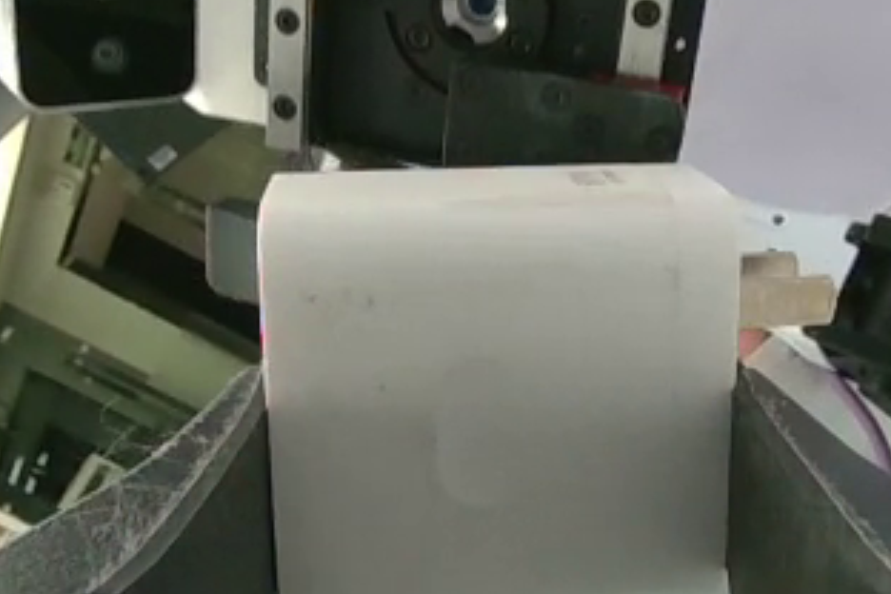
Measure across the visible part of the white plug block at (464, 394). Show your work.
Physical size ≈ 5.4 cm
Edge pixels: (270, 400), (729, 387)
Size in the image = √((729 − 270)² + (400 − 387)²) = 459 px
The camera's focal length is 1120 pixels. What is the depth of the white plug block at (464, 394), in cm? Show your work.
Distance = focal length × physical size ÷ size in the image = 1120 × 5.4 ÷ 459 = 13.2 cm
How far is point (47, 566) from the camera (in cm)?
8.3
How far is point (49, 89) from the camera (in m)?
0.252
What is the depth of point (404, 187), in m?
0.134
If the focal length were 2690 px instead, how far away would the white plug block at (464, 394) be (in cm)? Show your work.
Distance = focal length × physical size ÷ size in the image = 2690 × 5.4 ÷ 459 = 31.6 cm
